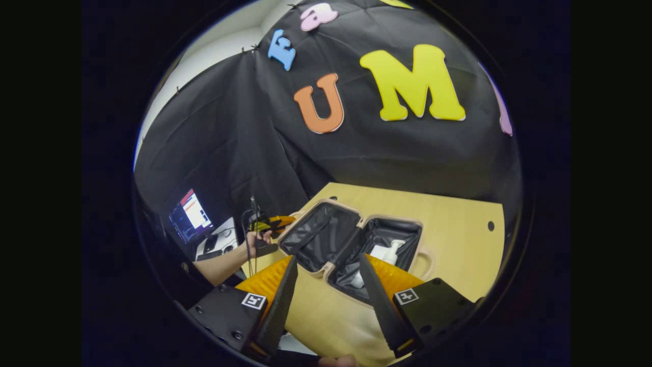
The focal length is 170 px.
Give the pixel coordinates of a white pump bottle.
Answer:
(392,249)

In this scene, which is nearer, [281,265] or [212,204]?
[281,265]

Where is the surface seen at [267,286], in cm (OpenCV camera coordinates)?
(-3.7, 6.6, 9.3)

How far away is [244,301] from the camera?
2.63 inches

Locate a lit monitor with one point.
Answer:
[191,216]

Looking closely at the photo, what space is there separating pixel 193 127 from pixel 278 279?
3.792ft

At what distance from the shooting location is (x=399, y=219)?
51.1 centimetres

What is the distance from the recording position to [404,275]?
100mm

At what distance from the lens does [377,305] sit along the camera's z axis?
85 millimetres

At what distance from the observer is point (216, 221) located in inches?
42.30

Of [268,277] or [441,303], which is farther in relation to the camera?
[268,277]

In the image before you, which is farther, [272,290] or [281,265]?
[281,265]

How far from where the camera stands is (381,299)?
0.080 metres

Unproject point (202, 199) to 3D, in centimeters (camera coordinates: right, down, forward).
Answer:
(-88.4, 0.0, 98.7)

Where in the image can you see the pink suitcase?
[307,208]

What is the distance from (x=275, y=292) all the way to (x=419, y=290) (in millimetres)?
88

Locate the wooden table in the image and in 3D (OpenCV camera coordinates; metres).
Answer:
[459,229], at (0.481, 0.123, 0.437)

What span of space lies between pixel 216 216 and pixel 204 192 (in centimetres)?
22.7

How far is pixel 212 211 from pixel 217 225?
0.127 metres

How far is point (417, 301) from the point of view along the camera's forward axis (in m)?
0.062

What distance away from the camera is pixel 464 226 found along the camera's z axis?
43.1cm
